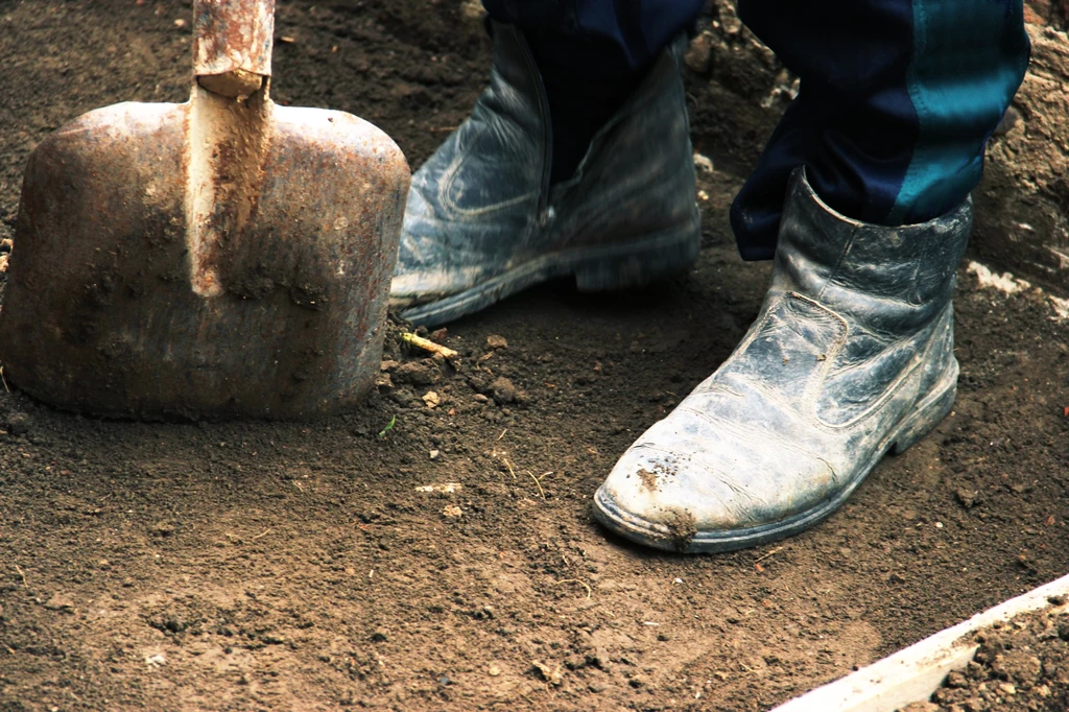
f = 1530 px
<question>Does the worn leather boot at pixel column 803, row 387 stretch wider than 7 cm? Answer yes or no.</question>
<answer>yes</answer>
<question>How much does the worn leather boot at pixel column 803, row 387 measure along its longest side?</question>
<answer>32.6 cm</answer>
<question>how long is the shoe heel at pixel column 639, row 261 actually, not in the image</question>
<answer>10.8 cm</answer>
<question>Which is closest to the camera between the shoe heel at pixel column 639, row 261 and the worn leather boot at pixel column 803, row 387?</question>
<answer>the worn leather boot</answer>
<question>the depth at the boot sole at pixel column 796, row 522?</question>
<answer>104.9 cm</answer>
